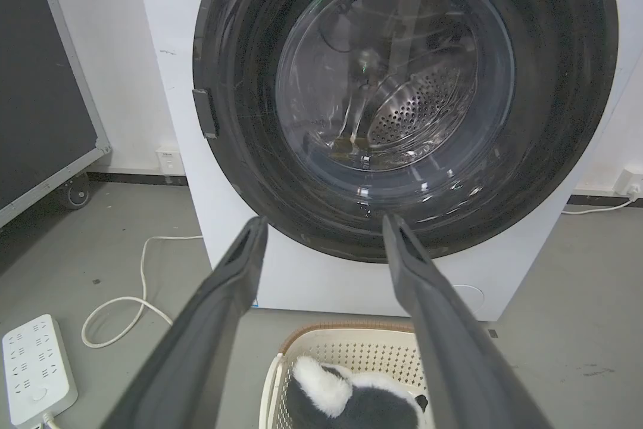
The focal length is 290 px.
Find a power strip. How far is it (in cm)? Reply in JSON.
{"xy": [42, 392], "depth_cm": 48.6}
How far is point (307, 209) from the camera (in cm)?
44.5
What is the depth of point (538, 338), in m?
0.622
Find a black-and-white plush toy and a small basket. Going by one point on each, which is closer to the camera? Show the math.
Black-and-white plush toy: at (339, 400), depth ≈ 40.5 cm
Small basket: at (365, 346), depth ≈ 49.5 cm
Comparison: 40.5 < 49.5
Closer: black-and-white plush toy
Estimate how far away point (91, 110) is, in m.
0.954
